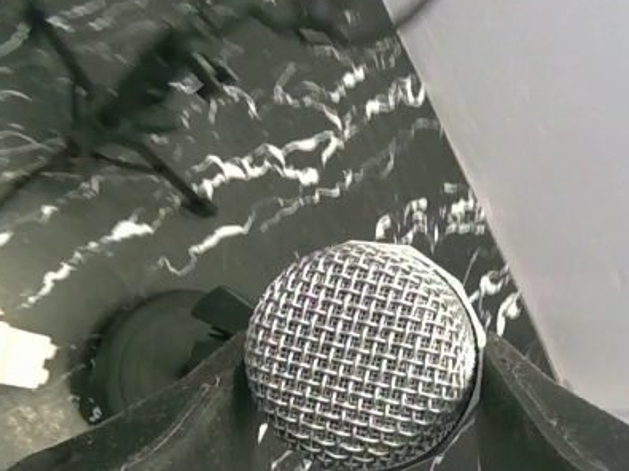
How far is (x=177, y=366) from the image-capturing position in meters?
0.428

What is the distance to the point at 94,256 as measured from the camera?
0.436 m

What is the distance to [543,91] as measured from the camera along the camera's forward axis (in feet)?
1.855

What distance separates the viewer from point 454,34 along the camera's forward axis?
601 mm

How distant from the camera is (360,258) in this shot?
0.132 meters

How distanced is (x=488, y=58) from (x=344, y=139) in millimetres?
160

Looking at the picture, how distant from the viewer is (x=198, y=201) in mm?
480

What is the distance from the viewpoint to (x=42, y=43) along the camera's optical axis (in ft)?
1.451

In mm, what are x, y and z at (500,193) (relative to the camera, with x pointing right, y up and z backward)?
(197, 45, -648)

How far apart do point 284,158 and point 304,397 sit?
0.445 meters

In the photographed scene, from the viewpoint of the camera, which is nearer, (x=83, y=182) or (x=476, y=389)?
(x=476, y=389)

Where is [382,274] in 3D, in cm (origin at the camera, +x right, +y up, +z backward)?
(1.4, -0.8, -13.0)

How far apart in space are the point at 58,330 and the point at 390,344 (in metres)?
0.343

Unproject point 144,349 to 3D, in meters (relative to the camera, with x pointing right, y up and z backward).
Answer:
(-0.113, -0.076, -0.425)

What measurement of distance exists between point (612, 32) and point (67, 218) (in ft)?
1.455

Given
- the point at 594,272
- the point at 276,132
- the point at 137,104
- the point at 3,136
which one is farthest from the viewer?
the point at 594,272

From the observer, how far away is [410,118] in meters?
0.629

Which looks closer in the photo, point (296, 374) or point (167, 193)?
point (296, 374)

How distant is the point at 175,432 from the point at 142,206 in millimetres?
387

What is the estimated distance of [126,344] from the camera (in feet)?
1.376

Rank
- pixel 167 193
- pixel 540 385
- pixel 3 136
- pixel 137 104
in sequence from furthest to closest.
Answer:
pixel 167 193 > pixel 3 136 > pixel 137 104 > pixel 540 385

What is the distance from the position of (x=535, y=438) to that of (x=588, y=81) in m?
0.523

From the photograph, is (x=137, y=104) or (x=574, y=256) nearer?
(x=137, y=104)
